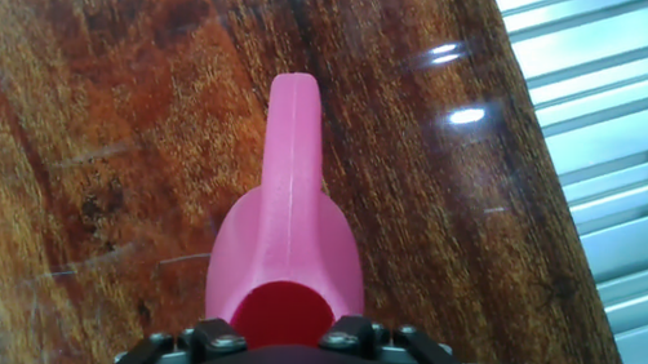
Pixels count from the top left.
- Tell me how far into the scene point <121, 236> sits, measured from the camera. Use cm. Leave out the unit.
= 44.0
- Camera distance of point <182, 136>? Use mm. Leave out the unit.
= 449
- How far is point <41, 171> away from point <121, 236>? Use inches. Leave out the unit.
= 3.2
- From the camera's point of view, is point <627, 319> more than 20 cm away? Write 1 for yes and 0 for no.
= 1
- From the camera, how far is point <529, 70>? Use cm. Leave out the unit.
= 47.3
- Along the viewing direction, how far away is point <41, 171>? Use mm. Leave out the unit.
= 440
